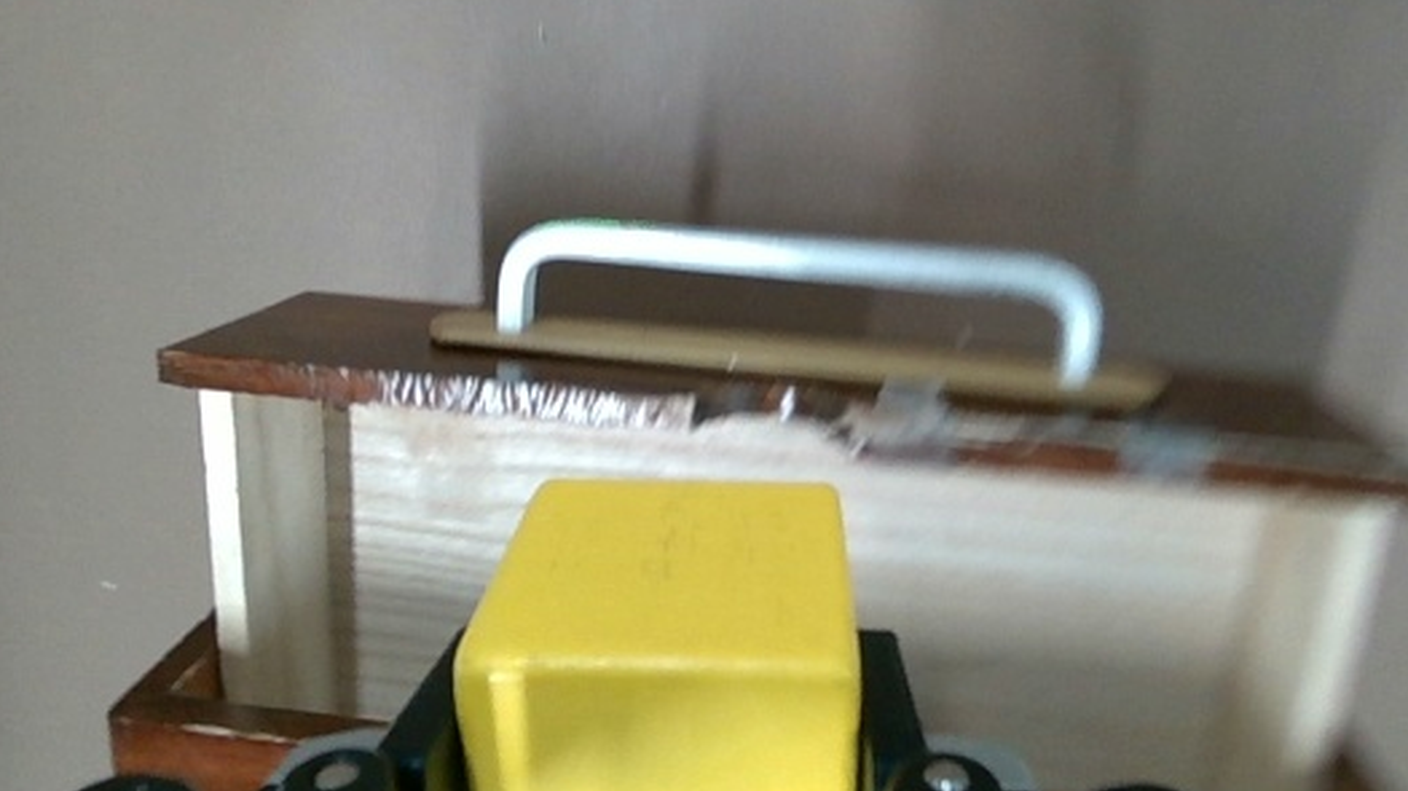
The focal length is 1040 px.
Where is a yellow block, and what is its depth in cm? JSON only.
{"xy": [655, 660], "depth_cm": 12.6}
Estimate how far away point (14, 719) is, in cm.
55.2
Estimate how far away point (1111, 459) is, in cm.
25.4
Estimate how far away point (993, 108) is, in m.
0.413
